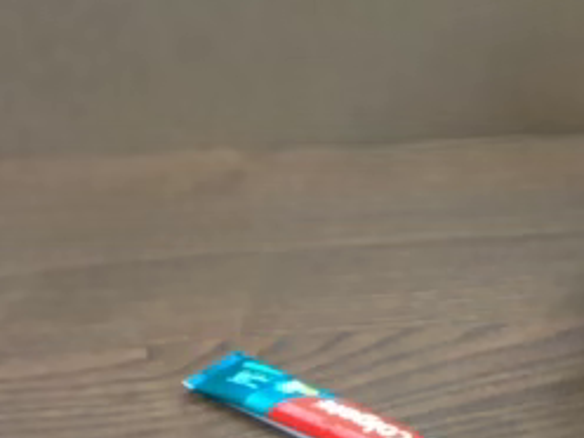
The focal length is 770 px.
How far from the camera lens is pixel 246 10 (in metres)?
0.575

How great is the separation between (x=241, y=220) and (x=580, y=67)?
293 mm

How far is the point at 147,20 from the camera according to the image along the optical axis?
1.907 ft

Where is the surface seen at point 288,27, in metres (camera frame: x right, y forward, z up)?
(-0.001, 0.579, 0.142)

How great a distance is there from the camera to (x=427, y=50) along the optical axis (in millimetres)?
581

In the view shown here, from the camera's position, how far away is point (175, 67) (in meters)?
0.597

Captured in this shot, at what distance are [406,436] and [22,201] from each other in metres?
0.365

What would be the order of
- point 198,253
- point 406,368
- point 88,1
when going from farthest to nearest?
point 88,1 > point 198,253 > point 406,368

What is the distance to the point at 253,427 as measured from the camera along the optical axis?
35.2cm

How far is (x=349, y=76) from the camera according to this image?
59.5 centimetres

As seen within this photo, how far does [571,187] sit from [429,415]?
0.257 meters

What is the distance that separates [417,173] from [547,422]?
0.883 ft

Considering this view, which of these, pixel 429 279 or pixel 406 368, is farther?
pixel 429 279

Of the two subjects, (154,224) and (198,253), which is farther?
(154,224)

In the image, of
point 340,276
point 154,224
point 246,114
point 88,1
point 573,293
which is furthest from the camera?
point 246,114

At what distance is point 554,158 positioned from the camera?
0.570 meters

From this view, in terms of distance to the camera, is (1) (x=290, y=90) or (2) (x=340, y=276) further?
(1) (x=290, y=90)

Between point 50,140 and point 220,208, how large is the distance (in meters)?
0.169

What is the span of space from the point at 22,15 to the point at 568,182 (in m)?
0.405

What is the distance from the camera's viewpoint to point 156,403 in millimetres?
372

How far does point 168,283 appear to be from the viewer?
0.462m

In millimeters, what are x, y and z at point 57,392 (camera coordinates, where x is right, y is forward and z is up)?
(-107, 387, -82)

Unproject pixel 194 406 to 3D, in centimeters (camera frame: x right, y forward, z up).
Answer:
(-4.3, 36.8, -8.6)
